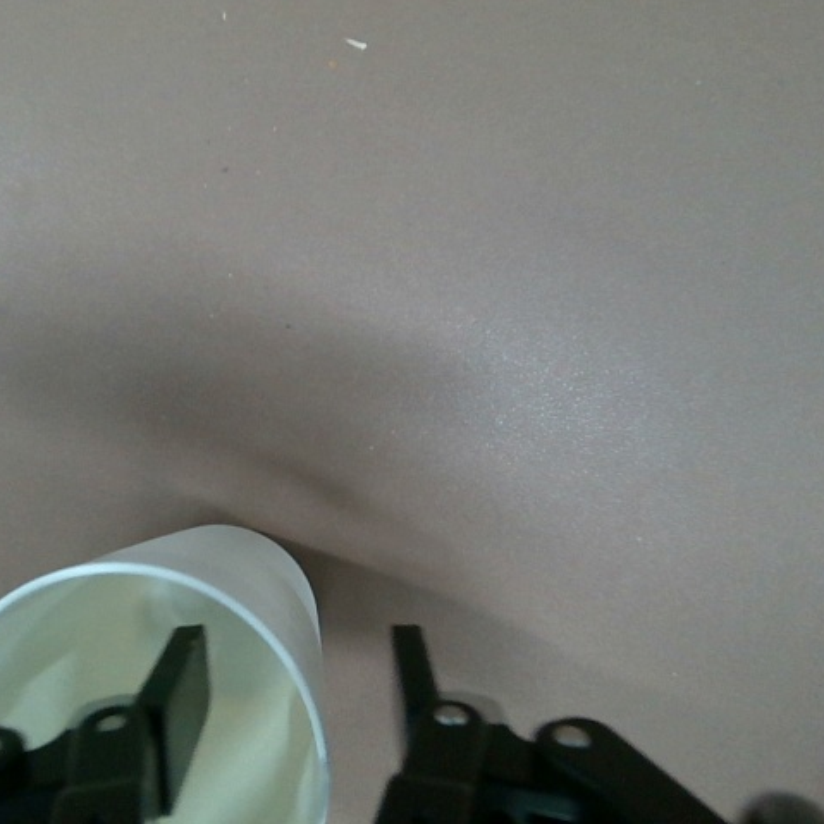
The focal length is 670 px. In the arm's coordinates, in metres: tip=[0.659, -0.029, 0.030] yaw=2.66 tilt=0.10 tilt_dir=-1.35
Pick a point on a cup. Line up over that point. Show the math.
Cup: at (74, 639)
Going straight down, the gripper lands at: (307, 625)
Offset right in the image ≈ -0.056 m
Offset up in the image ≈ 0.003 m
Image right, in the arm's axes = (cos(yaw), sin(yaw)) = (cos(2.66), sin(2.66)) = (-0.886, 0.463)
Image up, in the arm's axes = (-sin(yaw), cos(yaw)) = (-0.463, -0.886)
Move = offset right × image right + offset up × image up = -0.056 × (-0.886, 0.463) + 0.003 × (-0.463, -0.886) = (0.048, -0.029) m
New position = tip + move = (0.659, -0.029) + (0.048, -0.029) = (0.707, -0.058) m
Distance to move = √(0.048² + (-0.029)²) = 0.056 m
Lined up to begin with (within 0.02 m)? 0.056 ≥ 0.02, so no
